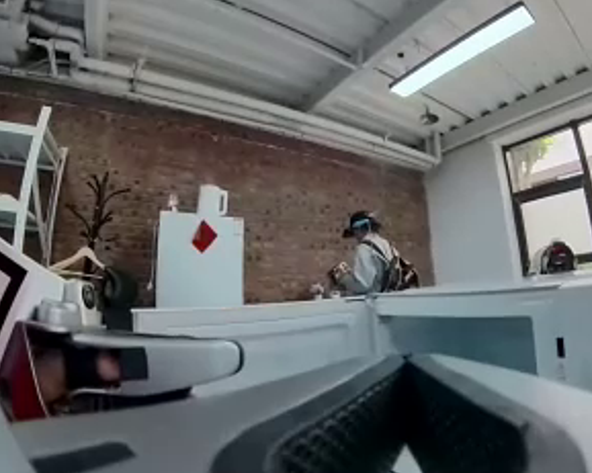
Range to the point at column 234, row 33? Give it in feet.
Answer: 7.4
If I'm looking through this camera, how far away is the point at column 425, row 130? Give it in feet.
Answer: 11.6
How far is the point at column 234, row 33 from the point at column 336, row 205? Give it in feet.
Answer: 6.4
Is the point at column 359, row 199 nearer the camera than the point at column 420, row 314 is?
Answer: nope
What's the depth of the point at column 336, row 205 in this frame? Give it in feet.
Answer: 11.0
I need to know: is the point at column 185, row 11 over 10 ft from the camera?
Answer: nope
